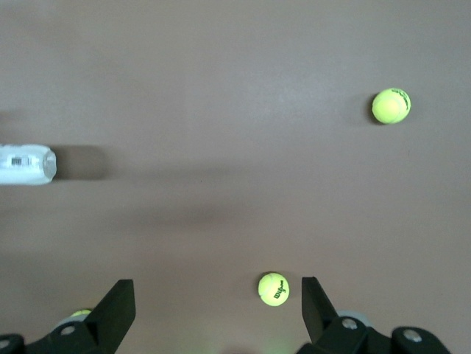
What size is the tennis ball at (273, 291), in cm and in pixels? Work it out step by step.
Actual size: about 6.7 cm
Edge pixels: (273, 273), (273, 305)
Size in pixels = 305 - 273 = 32 px
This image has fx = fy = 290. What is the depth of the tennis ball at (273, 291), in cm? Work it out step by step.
Distance from the camera = focal length * actual size / size in pixels = 290 * 6.7 / 32 = 60.7 cm
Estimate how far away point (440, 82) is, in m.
0.576
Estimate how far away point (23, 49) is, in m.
0.593
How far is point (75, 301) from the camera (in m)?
0.705
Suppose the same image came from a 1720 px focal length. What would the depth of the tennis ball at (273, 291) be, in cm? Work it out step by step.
Distance from the camera = focal length * actual size / size in pixels = 1720 * 6.7 / 32 = 360.1 cm
